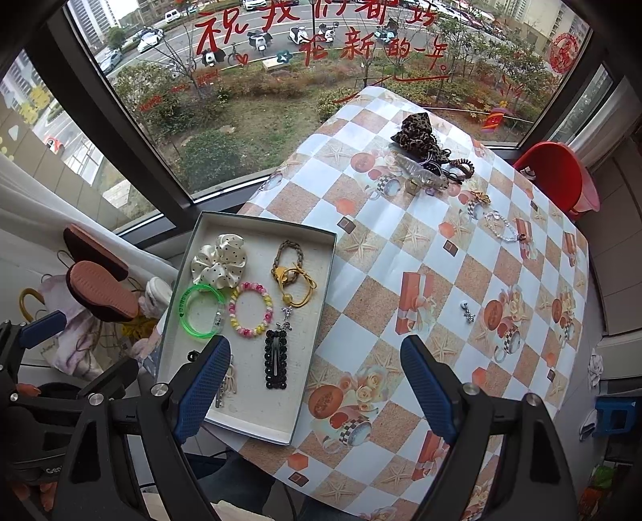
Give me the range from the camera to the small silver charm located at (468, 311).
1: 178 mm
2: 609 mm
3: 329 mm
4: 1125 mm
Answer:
3
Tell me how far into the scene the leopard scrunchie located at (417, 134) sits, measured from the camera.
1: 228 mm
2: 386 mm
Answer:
2
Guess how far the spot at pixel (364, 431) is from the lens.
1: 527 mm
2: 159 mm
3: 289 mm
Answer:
3
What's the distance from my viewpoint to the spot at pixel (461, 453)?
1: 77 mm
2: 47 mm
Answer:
2
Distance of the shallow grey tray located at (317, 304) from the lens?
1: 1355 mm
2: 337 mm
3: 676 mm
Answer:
2
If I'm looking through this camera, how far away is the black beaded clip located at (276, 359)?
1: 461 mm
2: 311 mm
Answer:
2
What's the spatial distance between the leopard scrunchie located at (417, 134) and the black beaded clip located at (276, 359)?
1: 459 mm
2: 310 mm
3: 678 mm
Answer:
1
